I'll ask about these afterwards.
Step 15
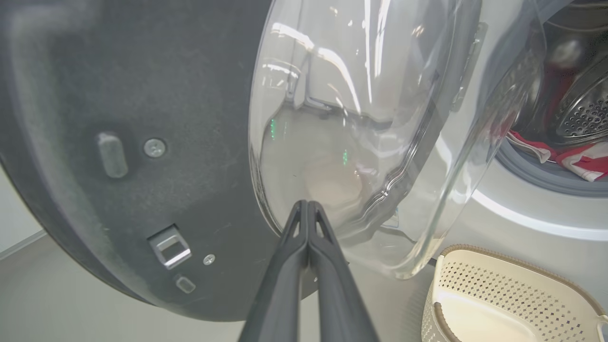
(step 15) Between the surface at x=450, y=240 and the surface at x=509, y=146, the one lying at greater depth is the surface at x=450, y=240.
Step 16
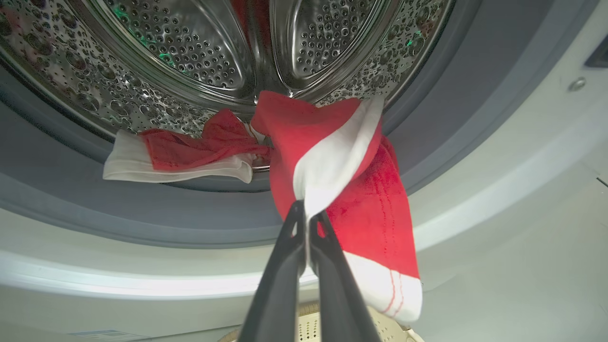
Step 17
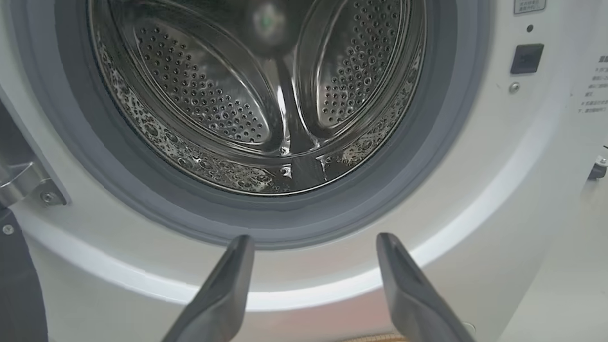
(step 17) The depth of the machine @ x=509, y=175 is 0.240 metres.
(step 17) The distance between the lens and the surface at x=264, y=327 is 0.303 metres.
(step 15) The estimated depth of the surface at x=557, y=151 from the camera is 0.295 metres.
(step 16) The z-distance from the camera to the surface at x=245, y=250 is 0.162 metres.
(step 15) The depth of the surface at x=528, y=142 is 0.305 metres.
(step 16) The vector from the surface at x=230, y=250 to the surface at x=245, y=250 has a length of 0.011 metres.
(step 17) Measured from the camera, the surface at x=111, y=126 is 0.226 metres away.
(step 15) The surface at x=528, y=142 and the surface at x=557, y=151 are 0.037 metres apart.
